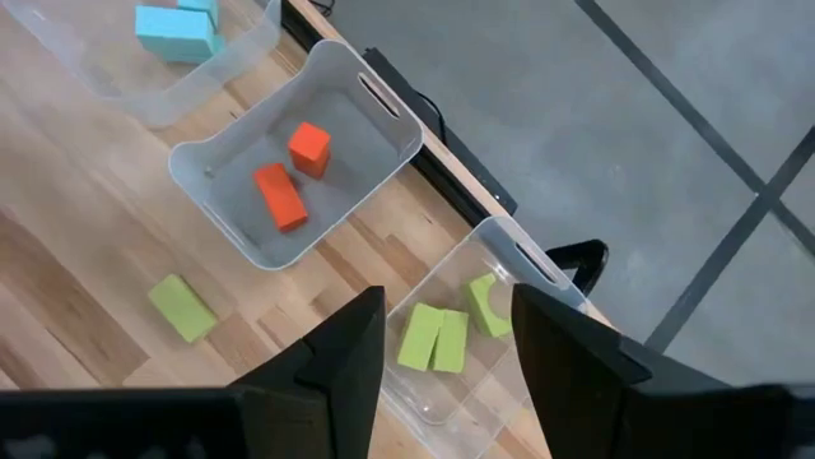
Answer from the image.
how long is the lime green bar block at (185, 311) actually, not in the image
around 2.5in

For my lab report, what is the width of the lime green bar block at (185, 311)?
Roughly 1.3in.

